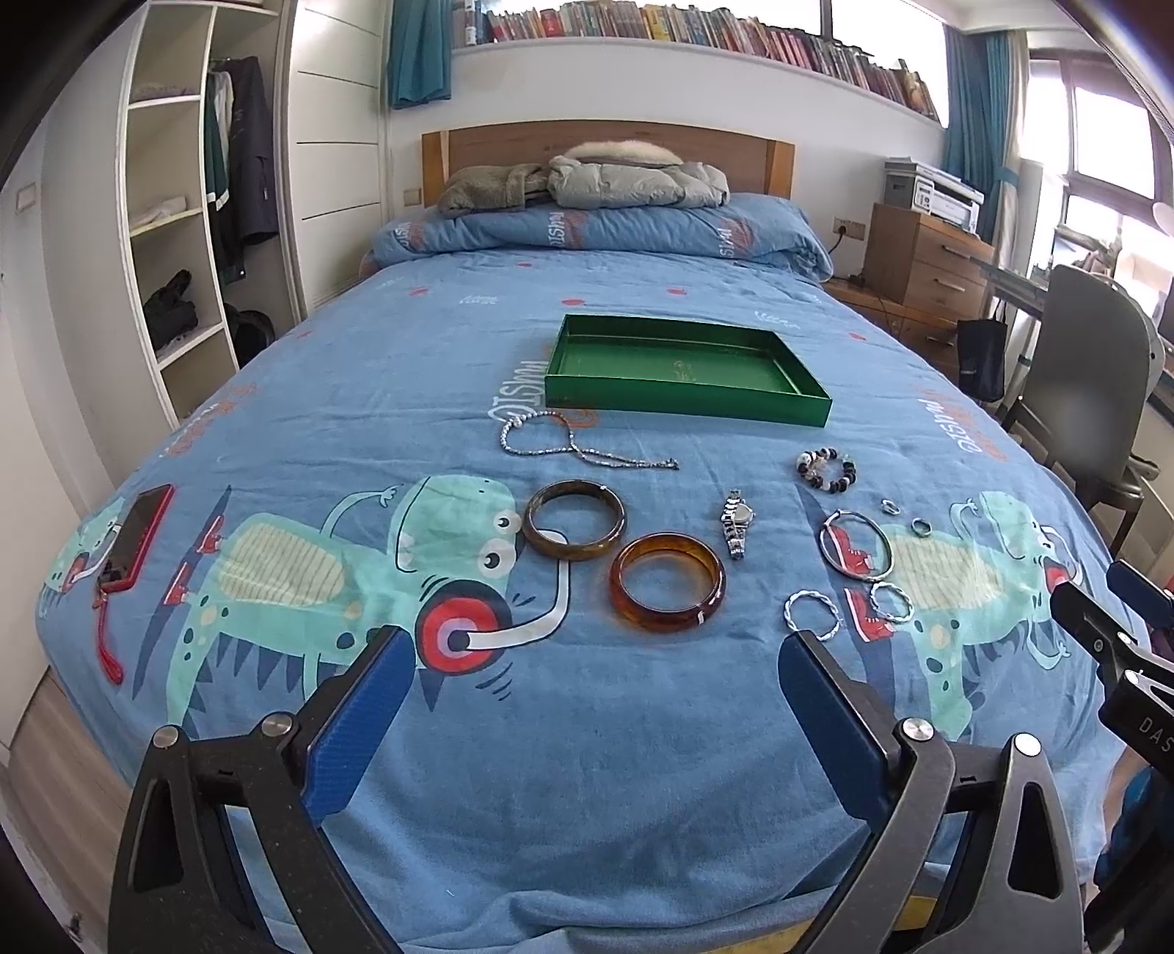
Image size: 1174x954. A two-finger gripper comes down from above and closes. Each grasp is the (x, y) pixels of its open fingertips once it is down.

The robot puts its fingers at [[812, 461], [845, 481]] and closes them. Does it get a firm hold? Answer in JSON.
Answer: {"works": false, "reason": "too_narrow"}

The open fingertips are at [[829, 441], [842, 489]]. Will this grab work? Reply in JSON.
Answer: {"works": false, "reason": "finger_hits_object"}

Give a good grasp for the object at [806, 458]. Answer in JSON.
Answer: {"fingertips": [[798, 451], [858, 492]]}

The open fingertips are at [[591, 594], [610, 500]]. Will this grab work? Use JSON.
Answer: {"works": false, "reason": "finger_hits_object"}

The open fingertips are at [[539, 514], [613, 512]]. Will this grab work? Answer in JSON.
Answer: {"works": false, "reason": "too_narrow"}

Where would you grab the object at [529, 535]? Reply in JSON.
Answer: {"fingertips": [[514, 521], [635, 517]]}

